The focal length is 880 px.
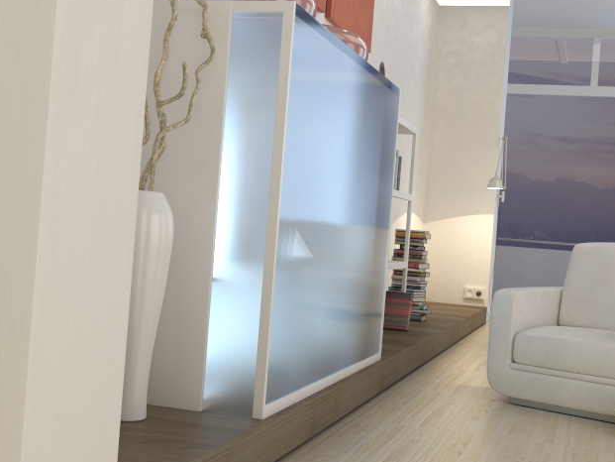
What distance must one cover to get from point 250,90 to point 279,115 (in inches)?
5.6

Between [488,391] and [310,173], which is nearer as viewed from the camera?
[310,173]

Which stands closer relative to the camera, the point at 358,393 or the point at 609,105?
the point at 358,393

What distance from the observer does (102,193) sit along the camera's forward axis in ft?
6.07

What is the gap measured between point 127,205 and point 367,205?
7.22 feet

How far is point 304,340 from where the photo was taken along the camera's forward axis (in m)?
3.30

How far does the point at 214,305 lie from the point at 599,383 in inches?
82.0

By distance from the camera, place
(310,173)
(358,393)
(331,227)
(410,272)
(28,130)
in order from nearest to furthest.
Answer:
(28,130), (310,173), (331,227), (358,393), (410,272)

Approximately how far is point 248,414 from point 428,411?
4.48 feet

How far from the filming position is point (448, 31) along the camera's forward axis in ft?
29.0

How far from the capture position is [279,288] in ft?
9.84

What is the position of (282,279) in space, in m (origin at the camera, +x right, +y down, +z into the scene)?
(-0.08, 0.16, 3.02)

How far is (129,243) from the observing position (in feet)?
6.46

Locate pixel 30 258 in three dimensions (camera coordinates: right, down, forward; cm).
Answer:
(-51, 5, 166)

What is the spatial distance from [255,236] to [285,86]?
20.0 inches

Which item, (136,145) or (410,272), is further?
(410,272)

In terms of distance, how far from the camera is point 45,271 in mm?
1683

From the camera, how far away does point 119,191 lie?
1.91m

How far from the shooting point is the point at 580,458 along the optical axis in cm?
335

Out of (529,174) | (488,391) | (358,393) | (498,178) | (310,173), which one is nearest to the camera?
(310,173)

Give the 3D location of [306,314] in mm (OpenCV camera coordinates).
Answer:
(-3, 313, 3296)

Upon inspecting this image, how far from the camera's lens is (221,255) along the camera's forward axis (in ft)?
9.82

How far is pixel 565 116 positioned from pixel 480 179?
877 centimetres
